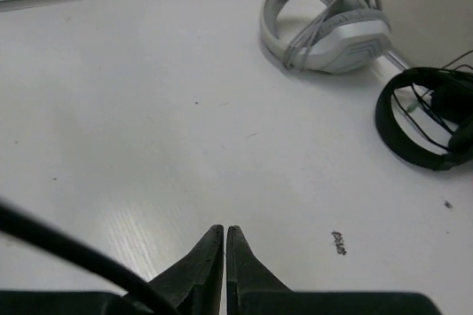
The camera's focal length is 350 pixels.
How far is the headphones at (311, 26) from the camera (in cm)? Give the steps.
Physical span ~ 18.5 cm
Edge pixels: (260, 26), (389, 26)
Span in the image = 389 - 260 = 129 px
Depth = focal length * physical span / span in the image = 350 * 18.5 / 129 = 50.2 cm
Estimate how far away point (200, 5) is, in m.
0.61
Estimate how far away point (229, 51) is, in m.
0.55
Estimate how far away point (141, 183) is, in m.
0.39
